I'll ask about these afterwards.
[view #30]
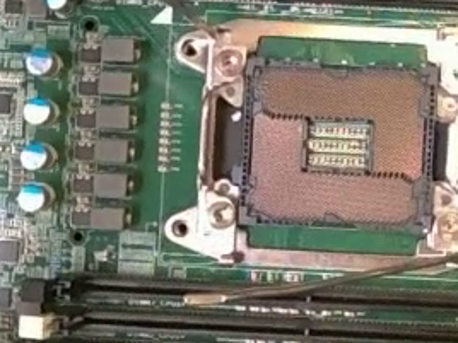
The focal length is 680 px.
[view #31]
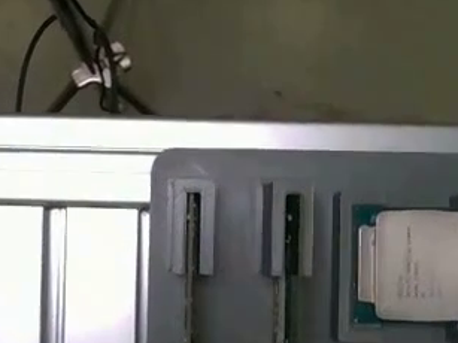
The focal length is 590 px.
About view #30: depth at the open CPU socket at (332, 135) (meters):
0.208
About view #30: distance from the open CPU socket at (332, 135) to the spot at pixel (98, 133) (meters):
0.073
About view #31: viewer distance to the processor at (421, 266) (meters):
0.228
